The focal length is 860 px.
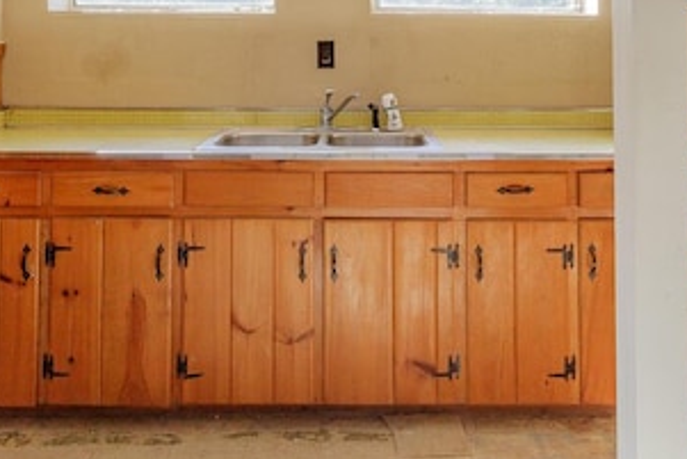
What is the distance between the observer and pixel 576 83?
11.3 ft

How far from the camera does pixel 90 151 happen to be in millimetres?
2784

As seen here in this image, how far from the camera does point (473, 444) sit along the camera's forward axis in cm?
271

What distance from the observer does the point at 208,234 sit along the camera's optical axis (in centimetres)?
281

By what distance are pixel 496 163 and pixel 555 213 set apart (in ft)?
0.83

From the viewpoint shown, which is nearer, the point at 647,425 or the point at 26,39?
the point at 647,425

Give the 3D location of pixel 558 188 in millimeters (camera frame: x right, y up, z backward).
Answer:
(699, 136, -2781)

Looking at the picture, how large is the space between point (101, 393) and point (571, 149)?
1.74 m

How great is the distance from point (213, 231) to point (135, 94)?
3.09 feet

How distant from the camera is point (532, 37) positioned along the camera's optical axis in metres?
3.44

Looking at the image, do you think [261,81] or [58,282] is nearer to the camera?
[58,282]

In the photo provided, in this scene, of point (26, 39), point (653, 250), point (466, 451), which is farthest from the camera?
point (26, 39)

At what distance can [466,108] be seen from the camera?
3451mm

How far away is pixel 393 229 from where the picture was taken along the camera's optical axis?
2.81 metres

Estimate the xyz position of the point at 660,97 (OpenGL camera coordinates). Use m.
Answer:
(0.52, 0.22, -1.40)

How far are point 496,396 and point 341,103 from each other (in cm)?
132

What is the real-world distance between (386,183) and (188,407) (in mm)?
989

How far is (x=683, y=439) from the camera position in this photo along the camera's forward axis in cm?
143

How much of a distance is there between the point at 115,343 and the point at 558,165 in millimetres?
1558

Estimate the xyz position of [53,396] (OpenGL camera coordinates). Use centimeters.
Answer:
(-95, -54, -284)

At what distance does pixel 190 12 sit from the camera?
342cm

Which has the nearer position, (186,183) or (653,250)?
(653,250)

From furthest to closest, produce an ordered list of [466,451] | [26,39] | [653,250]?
[26,39] → [466,451] → [653,250]
